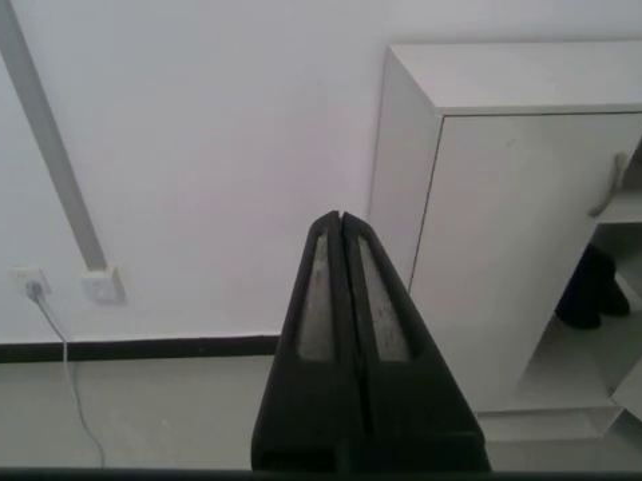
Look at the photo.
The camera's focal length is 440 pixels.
Q1. the cabinet at <520, 254> further from lens than point <250, 373>
A1. Nope.

Q2. how far away is the curved handle at <607, 187> from the cabinet at <520, 254>
Use cm.
A2. 12.9 centimeters.

Q3. For this image, determine the depth of the curved handle at <607, 187>. Use cm.
A3. 55.4 centimeters.

Q4. Range to point <603, 79> (cm)?
A4. 54.5 centimeters.

